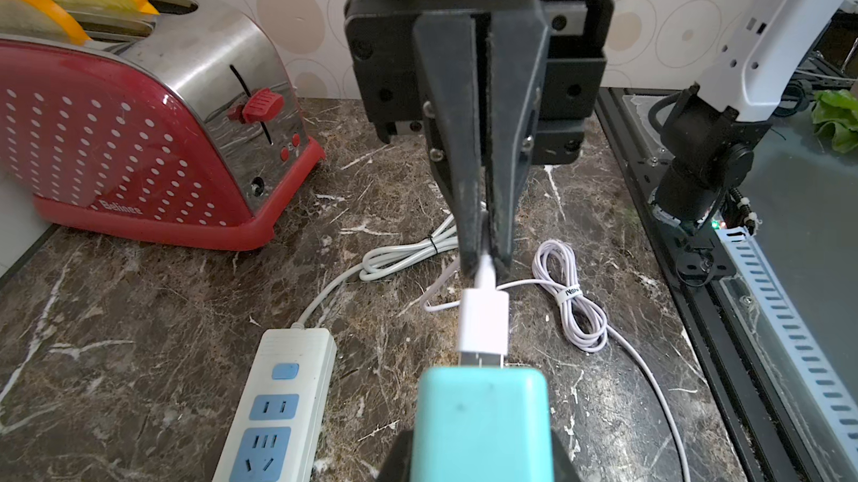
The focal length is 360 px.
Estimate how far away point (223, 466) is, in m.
0.255
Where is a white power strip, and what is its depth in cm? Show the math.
Location: (262, 474)
Opposite edges: (235, 416), (316, 444)
Size in pixels = √((316 - 235)² + (444 - 416)²) = 86 px
Actual size ≈ 6.4 cm
Depth = focal length × actual size / size in pixels = 360 × 6.4 / 86 = 26.8 cm
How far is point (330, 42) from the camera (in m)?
0.625
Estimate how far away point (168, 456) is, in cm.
28.3
